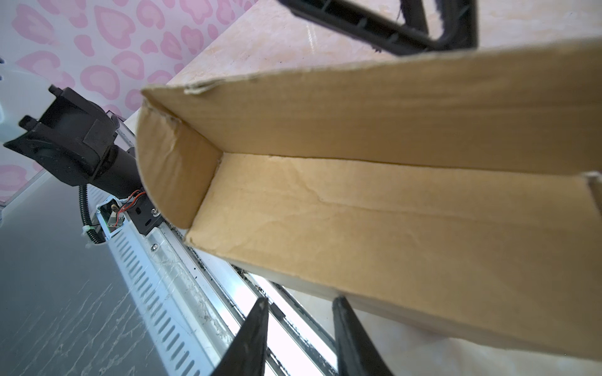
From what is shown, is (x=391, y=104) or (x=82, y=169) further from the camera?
(x=82, y=169)

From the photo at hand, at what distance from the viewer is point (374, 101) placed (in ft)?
0.202

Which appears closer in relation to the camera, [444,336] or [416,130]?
[416,130]

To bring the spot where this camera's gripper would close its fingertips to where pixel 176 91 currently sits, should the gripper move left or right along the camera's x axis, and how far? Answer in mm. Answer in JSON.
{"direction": "left", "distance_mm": 43}

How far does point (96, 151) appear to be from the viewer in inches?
10.71

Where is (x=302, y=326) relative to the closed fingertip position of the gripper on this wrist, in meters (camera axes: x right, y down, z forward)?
(0.003, 0.076, 0.112)

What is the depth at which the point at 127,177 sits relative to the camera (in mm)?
326

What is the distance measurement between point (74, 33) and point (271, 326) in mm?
667

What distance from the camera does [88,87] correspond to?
0.491 m

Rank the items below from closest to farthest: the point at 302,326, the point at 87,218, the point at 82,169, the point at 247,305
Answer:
1. the point at 302,326
2. the point at 247,305
3. the point at 82,169
4. the point at 87,218

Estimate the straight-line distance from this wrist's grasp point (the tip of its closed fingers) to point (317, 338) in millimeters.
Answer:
134

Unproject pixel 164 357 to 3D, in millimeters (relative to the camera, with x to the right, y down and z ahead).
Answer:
(-144, 168, 225)

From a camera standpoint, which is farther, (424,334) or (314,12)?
(424,334)

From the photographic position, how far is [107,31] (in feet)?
1.568

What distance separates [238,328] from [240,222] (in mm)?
172

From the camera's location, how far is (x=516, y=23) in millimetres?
305

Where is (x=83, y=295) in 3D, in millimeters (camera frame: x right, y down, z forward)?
(-299, 138, 292)

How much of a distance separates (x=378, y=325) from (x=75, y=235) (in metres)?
0.480

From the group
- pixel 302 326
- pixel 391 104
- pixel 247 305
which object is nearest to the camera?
pixel 391 104

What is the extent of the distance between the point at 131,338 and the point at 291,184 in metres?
0.290

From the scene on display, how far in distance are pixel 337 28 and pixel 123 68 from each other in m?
0.666

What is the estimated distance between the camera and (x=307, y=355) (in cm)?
19.6

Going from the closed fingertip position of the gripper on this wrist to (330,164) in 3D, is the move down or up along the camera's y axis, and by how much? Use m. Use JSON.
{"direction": "up", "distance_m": 0.061}

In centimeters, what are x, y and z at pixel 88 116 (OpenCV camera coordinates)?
(-26.6, -8.6, 26.7)

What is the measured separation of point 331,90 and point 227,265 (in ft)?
0.813

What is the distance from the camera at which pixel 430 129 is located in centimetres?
6.6

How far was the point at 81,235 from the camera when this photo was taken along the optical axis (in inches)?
13.79
